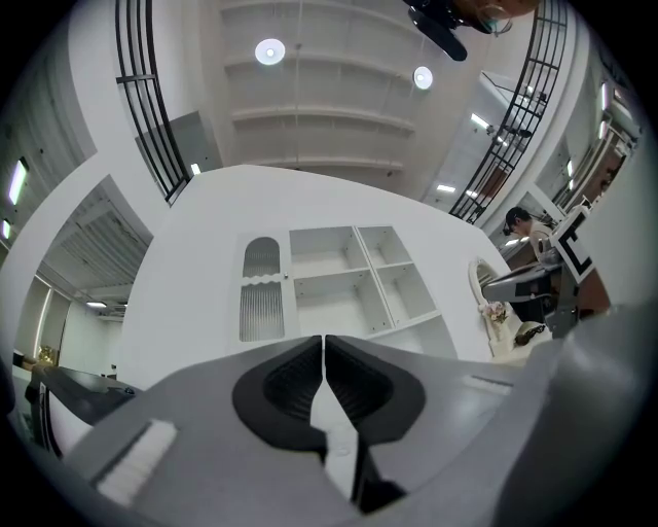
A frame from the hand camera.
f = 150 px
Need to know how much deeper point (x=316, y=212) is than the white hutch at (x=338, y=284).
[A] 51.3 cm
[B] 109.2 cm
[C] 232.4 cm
A

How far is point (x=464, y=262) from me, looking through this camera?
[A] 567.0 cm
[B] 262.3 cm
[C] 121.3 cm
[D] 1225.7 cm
C

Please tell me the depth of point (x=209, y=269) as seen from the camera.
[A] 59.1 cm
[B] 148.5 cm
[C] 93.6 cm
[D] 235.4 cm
C

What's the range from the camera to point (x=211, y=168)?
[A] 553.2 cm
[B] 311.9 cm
B

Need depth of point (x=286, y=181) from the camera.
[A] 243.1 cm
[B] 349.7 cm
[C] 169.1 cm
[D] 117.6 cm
C

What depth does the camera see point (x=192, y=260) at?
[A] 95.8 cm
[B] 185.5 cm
A

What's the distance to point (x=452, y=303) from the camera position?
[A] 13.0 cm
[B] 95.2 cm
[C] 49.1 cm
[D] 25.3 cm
B

